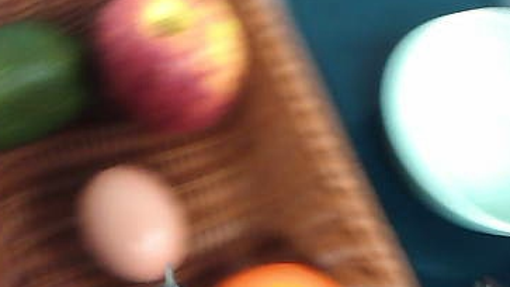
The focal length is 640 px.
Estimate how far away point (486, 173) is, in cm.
40.9
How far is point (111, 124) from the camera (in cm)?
35.9
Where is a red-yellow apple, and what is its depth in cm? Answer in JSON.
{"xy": [170, 54], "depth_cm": 30.5}
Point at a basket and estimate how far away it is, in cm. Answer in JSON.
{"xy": [332, 192], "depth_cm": 32.1}
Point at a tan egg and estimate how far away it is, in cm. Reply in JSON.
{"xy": [129, 221], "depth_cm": 30.2}
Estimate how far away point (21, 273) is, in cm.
31.9
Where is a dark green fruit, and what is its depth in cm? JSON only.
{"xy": [3, 83], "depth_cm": 30.1}
